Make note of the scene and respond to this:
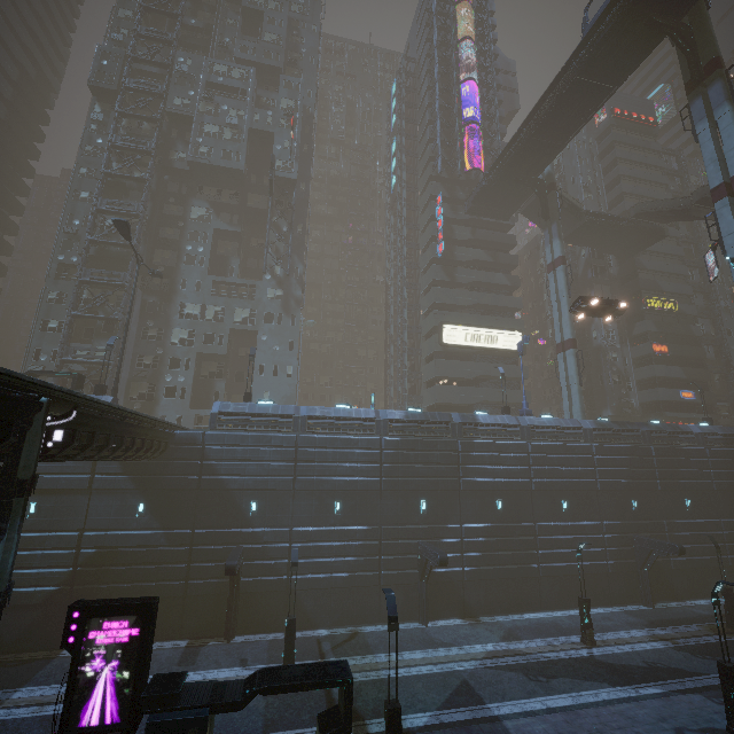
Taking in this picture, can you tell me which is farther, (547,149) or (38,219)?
(38,219)

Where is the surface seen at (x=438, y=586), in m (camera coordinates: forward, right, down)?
(25.20, 4.92, 15.08)

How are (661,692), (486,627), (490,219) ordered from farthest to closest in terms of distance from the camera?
(490,219)
(486,627)
(661,692)

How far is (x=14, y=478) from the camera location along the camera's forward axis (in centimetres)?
1044

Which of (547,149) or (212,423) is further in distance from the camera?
(547,149)

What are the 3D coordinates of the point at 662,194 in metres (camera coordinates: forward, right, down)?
(54.19, 43.60, -25.49)

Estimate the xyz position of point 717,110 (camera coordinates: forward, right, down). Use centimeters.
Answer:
(2444, 2333, -1707)

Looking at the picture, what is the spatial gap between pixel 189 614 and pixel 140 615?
44.2 ft

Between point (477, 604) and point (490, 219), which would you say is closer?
point (477, 604)

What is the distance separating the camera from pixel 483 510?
27.2 metres

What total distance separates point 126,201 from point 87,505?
32772mm

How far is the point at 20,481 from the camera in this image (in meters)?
11.0

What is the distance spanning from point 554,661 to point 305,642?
13.7 m

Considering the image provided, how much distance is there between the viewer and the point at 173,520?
2269 cm

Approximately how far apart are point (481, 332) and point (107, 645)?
40546 mm

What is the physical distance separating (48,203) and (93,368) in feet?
189

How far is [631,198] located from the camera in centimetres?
5300

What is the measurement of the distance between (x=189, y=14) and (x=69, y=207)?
3244 cm

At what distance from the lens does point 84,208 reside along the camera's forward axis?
131ft

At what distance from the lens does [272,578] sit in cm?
2294

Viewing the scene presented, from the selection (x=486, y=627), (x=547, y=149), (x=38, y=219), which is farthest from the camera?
(x=38, y=219)

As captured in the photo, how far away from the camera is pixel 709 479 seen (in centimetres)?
3231

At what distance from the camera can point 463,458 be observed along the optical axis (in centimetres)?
2756
